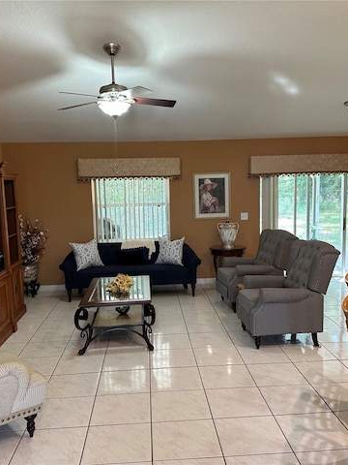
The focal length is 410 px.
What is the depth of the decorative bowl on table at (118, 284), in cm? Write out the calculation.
Edges: (107, 284), (132, 284)
True span ≈ 27.2 cm
Span in the image = 132 − 107 = 25 px
Distance from the camera = focal length × true span / span in the image = 410 × 27.2 / 25 = 446.1 cm
